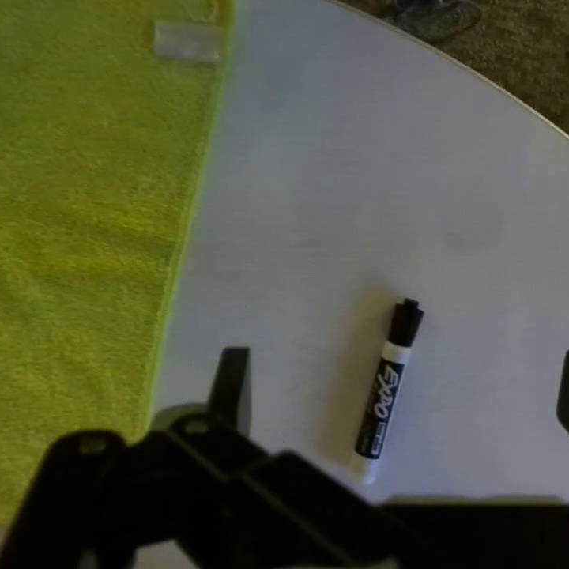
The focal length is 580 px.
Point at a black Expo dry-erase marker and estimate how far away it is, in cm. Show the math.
Position in the image: (395, 354)
Opposite edges: (359, 480), (412, 299)
Size in pixels = sqrt((412 - 359)**2 + (480 - 299)**2) = 189 px
True size ~ 13.0 cm
Depth = focal length * true size / size in pixels = 580 * 13.0 / 189 = 39.9 cm
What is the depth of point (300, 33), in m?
0.338
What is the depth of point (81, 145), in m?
0.347
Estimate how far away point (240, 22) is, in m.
0.337
